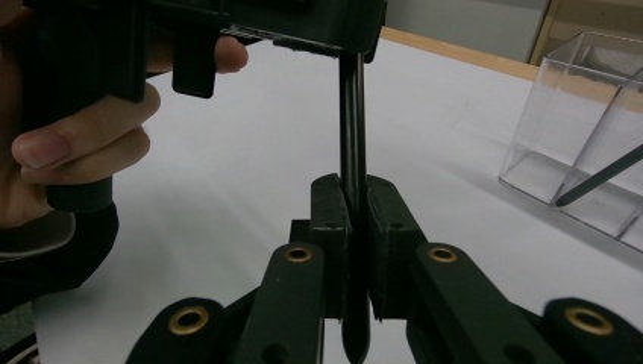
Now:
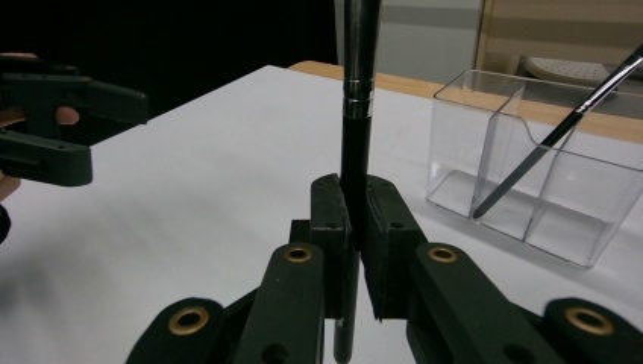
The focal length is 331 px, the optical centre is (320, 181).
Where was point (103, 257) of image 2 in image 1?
[144, 195]
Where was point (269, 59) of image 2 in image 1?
hidden
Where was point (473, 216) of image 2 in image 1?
[556, 204]
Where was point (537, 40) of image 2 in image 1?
[612, 27]
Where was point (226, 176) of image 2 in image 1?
[274, 129]
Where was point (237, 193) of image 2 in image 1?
[286, 147]
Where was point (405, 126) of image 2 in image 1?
[473, 99]
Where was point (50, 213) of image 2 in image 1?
hidden
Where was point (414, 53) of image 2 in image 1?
[467, 31]
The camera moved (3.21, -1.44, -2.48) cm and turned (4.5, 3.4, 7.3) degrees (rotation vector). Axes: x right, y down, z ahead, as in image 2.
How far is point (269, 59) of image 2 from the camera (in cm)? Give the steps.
Match in image 1: hidden, so can't triangulate
Estimated depth ~ 155.8 cm
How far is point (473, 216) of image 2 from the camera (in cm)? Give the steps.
Match in image 1: (556, 204)
Lens distortion: small
Without the rotation = (556, 204) rotated by (-4.5, -3.4, -7.3) degrees = (531, 201)
Disparity in x = 531 - 473 = 58 px
Pixels from centre = 531 - 320 = 211 px
Depth = (focal length * move right - pixels from centre * move ahead) / disparity = (331 * 3.21 - 211 * (-2.48)) / 58 = (1062.51 - (-523.28)) / 58 = 1585.79 / 58 = 27.3 cm
